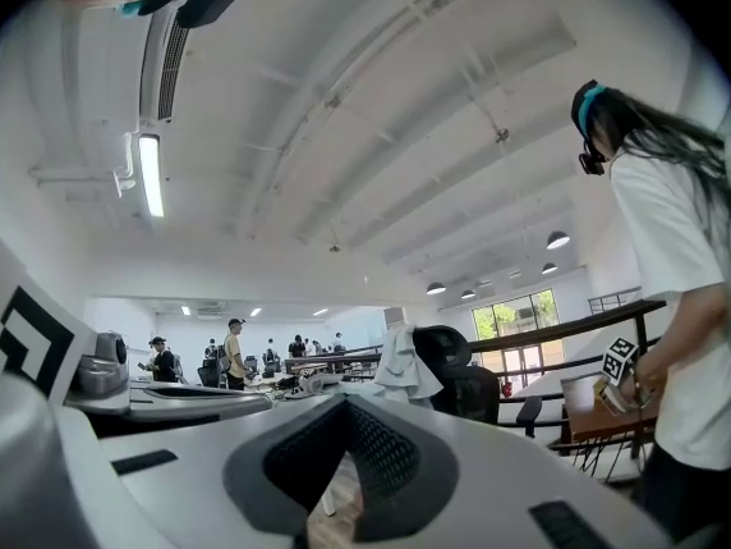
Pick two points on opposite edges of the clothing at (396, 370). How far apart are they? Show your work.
True span ≈ 19.1 cm
Endpoints: (373, 383), (420, 359)
Apparent span = √((420 − 373)² + (383 − 359)²) = 53 px
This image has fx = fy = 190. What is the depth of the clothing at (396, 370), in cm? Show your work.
Depth = focal length × true span / apparent span = 190 × 19.1 / 53 = 68.5 cm
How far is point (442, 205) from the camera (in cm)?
401.5
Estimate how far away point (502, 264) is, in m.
5.862
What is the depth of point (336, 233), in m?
4.938
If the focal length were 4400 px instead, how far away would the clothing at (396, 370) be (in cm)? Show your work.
Depth = focal length × true span / apparent span = 4400 × 19.1 / 53 = 1585.7 cm
